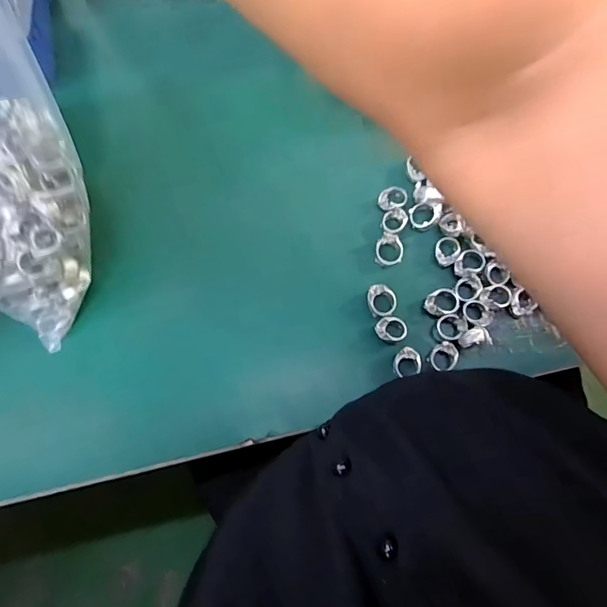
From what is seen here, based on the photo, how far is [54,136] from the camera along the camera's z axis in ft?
1.191

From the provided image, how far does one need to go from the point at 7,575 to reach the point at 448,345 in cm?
118.0

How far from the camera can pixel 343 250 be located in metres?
0.463

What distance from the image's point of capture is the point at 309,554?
0.714 feet

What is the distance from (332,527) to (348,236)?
0.983 feet

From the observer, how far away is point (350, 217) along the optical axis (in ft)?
1.491

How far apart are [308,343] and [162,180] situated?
24.0 centimetres

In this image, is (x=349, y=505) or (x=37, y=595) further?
(x=37, y=595)

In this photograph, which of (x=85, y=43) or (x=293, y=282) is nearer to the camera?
(x=293, y=282)

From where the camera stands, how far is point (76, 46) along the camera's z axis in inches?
20.97

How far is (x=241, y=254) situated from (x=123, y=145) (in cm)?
18.2

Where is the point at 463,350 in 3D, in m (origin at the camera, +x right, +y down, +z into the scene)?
(0.148, 0.044, 0.414)

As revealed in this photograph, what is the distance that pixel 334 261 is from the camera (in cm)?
46.9

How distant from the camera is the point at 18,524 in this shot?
1.041 m

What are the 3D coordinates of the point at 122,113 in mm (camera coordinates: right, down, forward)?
(-208, -219, 516)

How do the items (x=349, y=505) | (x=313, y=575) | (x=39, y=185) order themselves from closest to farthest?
(x=313, y=575), (x=349, y=505), (x=39, y=185)

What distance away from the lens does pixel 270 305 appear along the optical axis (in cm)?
49.2

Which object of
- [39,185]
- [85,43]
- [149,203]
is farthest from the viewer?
[85,43]

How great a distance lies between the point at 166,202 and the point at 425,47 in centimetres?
38.0

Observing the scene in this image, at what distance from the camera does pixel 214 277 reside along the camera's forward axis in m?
0.489

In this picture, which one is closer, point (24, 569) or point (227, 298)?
point (227, 298)

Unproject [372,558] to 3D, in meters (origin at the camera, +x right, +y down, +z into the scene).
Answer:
(0.033, 0.121, 0.211)

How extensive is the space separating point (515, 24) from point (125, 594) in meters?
1.335
